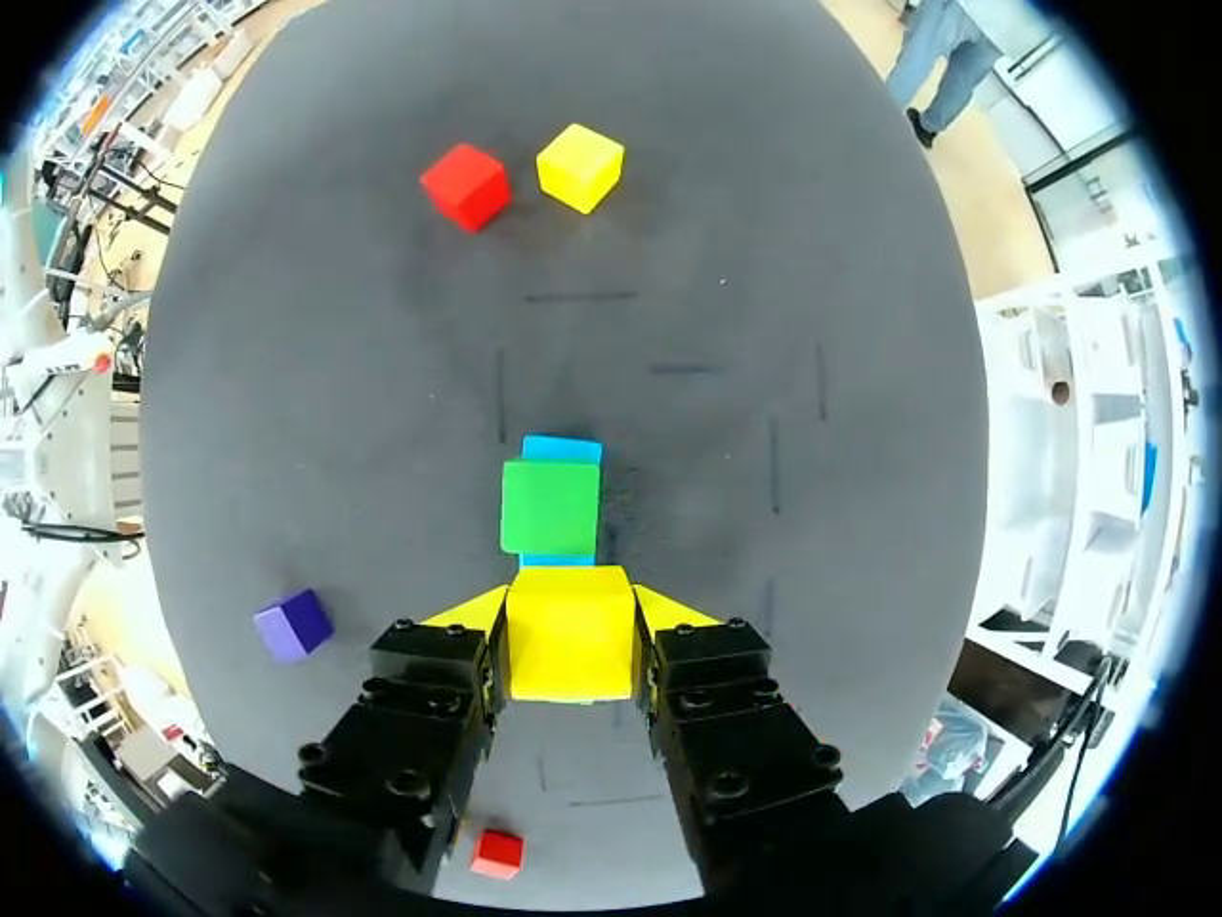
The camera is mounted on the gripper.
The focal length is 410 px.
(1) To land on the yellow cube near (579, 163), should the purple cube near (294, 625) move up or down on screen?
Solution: up
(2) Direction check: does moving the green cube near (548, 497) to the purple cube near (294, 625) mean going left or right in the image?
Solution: left
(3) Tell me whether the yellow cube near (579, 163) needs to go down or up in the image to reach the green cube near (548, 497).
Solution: down
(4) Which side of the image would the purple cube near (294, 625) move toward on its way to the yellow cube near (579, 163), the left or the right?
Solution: right
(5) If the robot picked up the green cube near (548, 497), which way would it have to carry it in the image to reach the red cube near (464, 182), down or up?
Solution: up
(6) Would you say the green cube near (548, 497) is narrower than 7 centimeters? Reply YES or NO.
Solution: YES.
